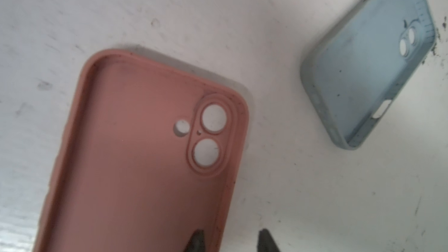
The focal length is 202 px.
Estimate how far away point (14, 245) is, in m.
0.077
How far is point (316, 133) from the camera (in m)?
0.143
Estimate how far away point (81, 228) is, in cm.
8.6
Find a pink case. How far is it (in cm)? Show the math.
Position in the image: (138, 181)
Opposite edges: (52, 173), (226, 217)
Size in the image = √((226 - 52)² + (217 - 173)²) = 179 px
Actual size ≈ 8.1 cm
Distance = focal length × actual size / size in the image = 202 × 8.1 / 179 = 9.1 cm
